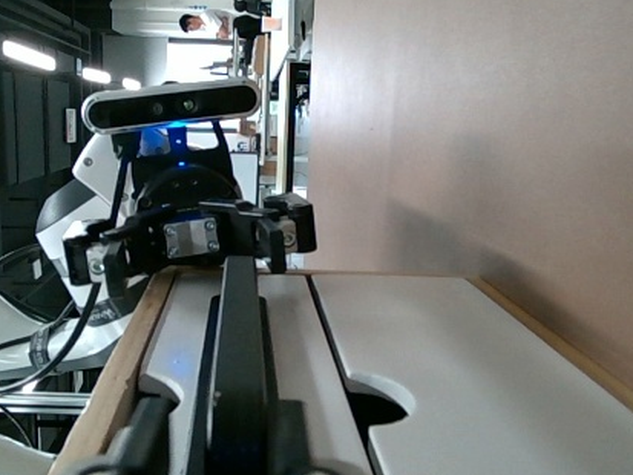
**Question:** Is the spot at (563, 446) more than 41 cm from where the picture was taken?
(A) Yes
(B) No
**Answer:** B

